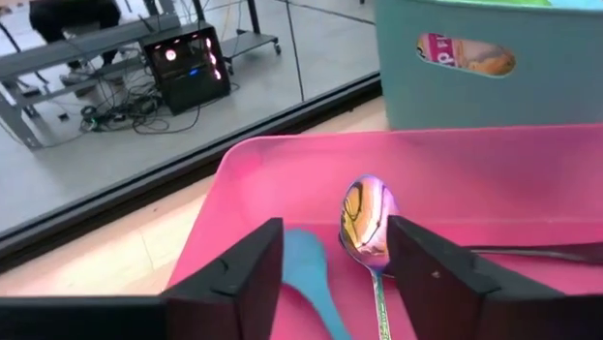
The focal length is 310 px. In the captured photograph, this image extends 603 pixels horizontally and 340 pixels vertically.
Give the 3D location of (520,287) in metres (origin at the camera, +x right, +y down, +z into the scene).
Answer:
(0.042, 0.022, 0.059)

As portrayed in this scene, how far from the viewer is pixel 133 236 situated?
0.235 meters

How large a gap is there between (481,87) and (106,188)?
0.938 feet

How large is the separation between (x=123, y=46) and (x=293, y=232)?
2380 mm

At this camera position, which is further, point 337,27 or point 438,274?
point 337,27

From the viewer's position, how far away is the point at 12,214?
1.572 meters

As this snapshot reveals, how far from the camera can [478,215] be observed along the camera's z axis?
0.207 meters

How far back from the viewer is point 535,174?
18.3cm

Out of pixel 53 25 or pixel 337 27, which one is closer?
pixel 53 25

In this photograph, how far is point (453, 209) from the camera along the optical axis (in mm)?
207

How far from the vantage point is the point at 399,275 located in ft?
0.309

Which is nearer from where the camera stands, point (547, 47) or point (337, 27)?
point (547, 47)

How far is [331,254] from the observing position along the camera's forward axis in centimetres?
20.1

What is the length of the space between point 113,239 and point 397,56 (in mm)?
250

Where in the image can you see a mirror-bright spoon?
[368,217]

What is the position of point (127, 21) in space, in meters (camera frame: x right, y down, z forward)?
(-1.169, -0.994, 2.102)

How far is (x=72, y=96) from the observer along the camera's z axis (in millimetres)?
2530

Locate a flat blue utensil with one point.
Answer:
(311, 275)

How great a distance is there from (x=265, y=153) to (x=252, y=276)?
131 mm
